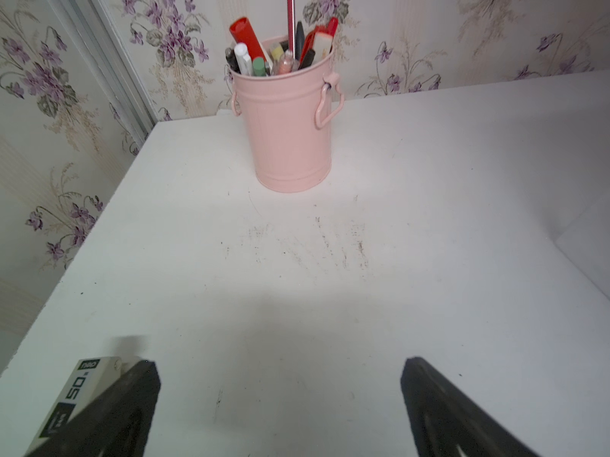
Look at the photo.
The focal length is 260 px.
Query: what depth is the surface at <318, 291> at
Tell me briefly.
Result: The distance between the lens and the surface at <318, 291> is 214 mm.
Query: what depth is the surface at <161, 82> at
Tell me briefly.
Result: The distance between the lens and the surface at <161, 82> is 397 mm.
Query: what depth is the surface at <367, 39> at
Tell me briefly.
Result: The distance between the lens and the surface at <367, 39> is 374 mm.
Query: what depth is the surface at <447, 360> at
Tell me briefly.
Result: The distance between the lens and the surface at <447, 360> is 179 mm.
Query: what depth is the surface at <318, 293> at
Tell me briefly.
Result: The distance between the lens and the surface at <318, 293> is 213 mm.
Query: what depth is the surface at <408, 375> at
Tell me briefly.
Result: The distance between the lens and the surface at <408, 375> is 97 mm.
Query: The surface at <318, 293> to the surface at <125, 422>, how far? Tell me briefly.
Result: Measured in 3D, the distance from the surface at <318, 293> to the surface at <125, 422> is 154 mm.
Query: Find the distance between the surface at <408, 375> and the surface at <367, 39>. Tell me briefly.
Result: Between the surface at <408, 375> and the surface at <367, 39>, the distance is 414 mm.
